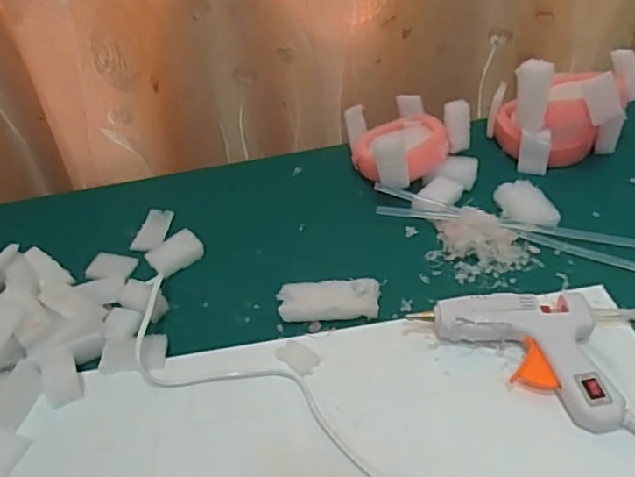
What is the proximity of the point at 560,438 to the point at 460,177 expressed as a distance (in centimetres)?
29.5

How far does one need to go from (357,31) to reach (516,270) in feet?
1.108

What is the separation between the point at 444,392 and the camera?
449mm

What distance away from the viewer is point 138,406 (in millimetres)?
461

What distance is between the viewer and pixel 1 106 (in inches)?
28.96

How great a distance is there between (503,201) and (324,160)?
8.11 inches

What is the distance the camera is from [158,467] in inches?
16.56

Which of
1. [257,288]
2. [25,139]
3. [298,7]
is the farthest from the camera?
[25,139]

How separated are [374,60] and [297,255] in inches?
11.36

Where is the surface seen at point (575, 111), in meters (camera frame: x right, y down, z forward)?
(0.261, -0.128, 0.609)

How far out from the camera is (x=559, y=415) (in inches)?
16.77

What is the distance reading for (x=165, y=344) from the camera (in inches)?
19.75

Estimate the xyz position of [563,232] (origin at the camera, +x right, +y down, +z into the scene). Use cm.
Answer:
(23.6, -0.6, 57.7)

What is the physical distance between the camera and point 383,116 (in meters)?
0.794

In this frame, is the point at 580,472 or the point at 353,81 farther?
the point at 353,81

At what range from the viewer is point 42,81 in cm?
62.4

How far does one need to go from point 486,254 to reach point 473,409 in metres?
0.165

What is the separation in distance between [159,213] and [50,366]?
216 millimetres

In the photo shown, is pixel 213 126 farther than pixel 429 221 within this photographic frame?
Yes

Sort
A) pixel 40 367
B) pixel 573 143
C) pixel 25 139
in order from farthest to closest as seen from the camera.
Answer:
pixel 25 139
pixel 573 143
pixel 40 367

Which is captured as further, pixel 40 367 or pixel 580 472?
pixel 40 367

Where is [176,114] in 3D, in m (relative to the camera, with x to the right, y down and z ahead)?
(-0.175, -0.153, 0.737)

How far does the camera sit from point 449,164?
2.091 feet
